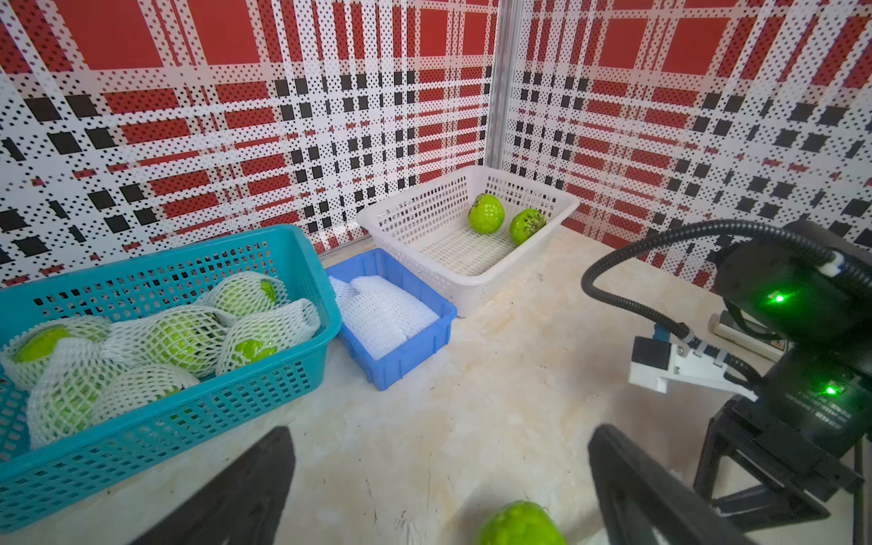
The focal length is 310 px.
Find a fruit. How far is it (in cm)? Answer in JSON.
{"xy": [486, 212], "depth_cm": 61.7}
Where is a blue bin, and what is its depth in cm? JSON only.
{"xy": [370, 264], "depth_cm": 51.2}
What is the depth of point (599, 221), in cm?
72.0
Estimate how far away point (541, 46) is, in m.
0.678
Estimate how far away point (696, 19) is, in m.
0.488
